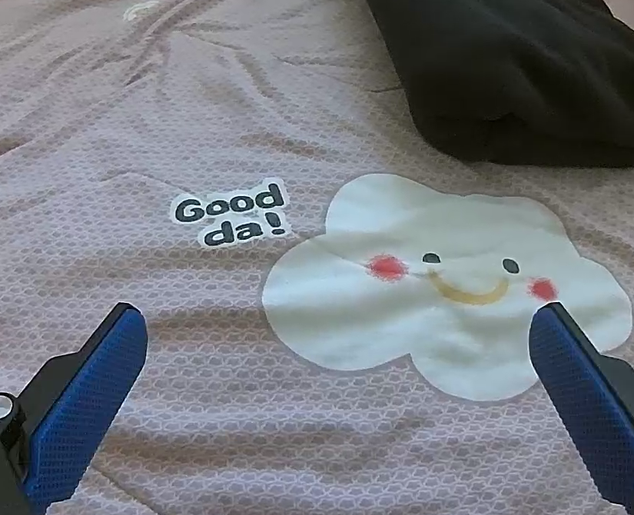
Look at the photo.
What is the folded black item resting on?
The pale pinkish textured fabric
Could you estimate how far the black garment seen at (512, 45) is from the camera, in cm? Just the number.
18
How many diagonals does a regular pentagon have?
Five diagonals
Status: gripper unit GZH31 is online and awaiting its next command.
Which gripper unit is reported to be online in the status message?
The status message reports that gripper unit GZH31 is online.
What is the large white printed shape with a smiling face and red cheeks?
A cloud
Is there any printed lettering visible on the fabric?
Yes, there is lettering printed on the fabric.
